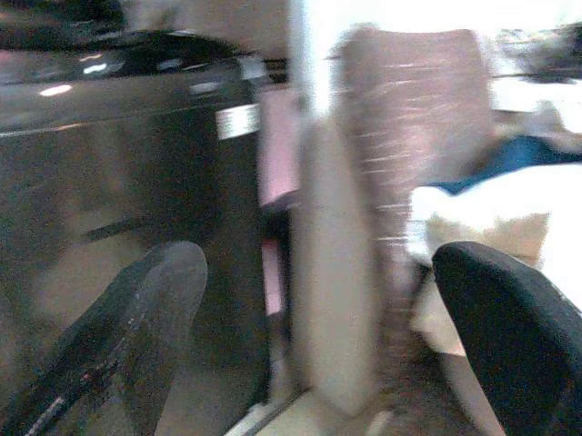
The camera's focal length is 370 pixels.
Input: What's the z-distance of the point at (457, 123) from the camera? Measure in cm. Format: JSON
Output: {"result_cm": 55.3}
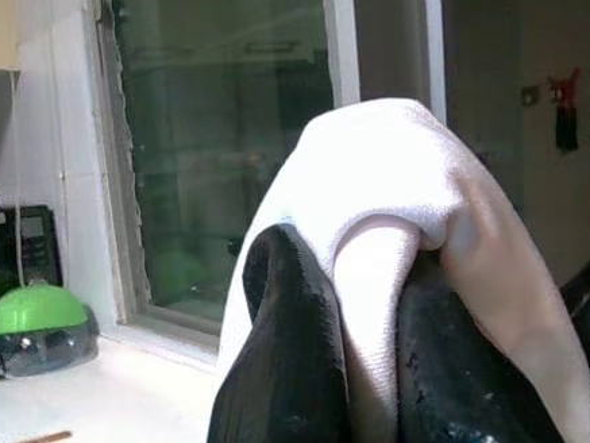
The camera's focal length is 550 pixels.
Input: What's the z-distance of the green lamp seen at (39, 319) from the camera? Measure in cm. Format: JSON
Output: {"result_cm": 100.1}
